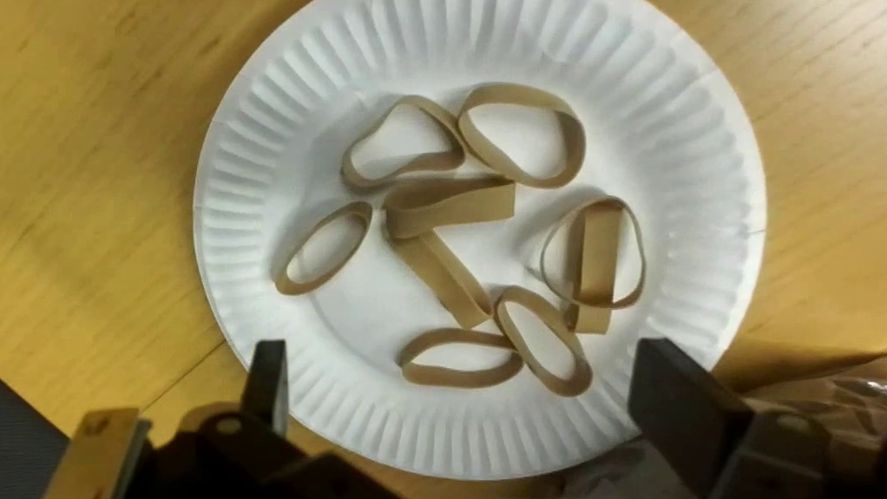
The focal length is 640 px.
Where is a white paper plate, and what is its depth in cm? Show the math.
Location: (263, 114)
Opposite edges: (193, 232), (765, 232)
Size in pixels = 765 - 193 = 572 px
Physical size ~ 22.9 cm
Distance = focal length * physical size / size in pixels = 640 * 22.9 / 572 = 25.6 cm
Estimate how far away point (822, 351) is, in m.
0.26
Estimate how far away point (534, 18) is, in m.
0.23
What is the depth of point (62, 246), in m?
0.32
